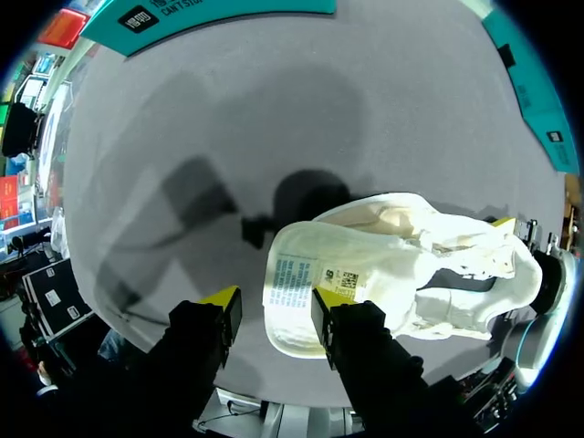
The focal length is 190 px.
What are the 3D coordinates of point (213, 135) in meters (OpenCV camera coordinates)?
(-0.073, -0.085, 0.176)

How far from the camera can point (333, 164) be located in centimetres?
16.7

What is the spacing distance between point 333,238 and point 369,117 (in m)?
0.123

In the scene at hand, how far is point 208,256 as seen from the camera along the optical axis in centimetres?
19.9

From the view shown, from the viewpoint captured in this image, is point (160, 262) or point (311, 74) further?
point (160, 262)

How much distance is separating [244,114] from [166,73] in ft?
0.504

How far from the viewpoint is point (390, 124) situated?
0.499 ft

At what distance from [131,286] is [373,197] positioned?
36.7 cm

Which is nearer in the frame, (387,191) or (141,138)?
(387,191)

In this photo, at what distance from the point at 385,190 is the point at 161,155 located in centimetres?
24.9

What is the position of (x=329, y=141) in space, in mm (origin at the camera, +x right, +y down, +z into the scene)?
(41, -70, 164)

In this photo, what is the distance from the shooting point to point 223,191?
0.184 metres

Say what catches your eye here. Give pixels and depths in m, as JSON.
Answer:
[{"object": "raised white tongue", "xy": [297, 273], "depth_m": 0.131}]

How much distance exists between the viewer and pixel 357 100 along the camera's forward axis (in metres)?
0.153

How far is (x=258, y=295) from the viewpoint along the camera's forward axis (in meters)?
0.198

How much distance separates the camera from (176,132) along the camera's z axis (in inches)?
7.12

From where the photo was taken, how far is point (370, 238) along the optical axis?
0.428ft
